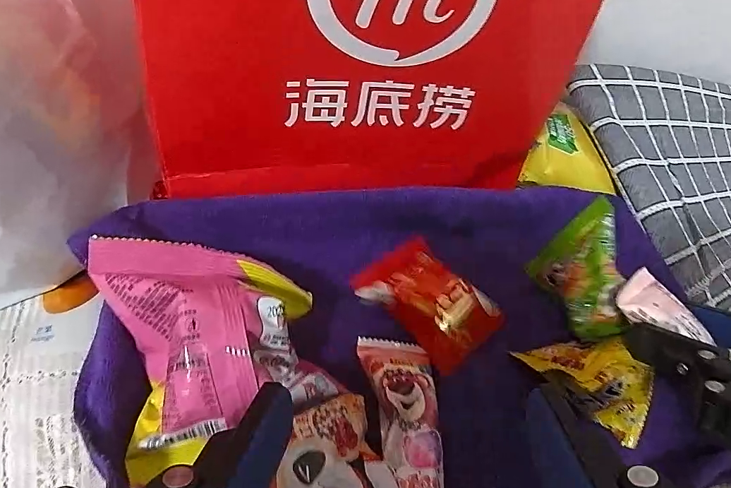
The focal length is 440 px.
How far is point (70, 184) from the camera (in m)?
0.16
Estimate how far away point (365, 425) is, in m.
0.17
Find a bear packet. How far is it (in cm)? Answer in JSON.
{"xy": [411, 445], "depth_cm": 17.0}
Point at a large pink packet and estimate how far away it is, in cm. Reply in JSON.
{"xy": [192, 318], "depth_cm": 14.2}
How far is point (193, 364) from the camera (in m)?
0.14
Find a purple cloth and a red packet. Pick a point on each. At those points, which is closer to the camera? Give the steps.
Purple cloth: pixel (453, 227), depth ≈ 26.4 cm
Red packet: pixel (428, 308), depth ≈ 21.7 cm
Compare the depths: 21.7 < 26.4
Closer to the camera: red packet
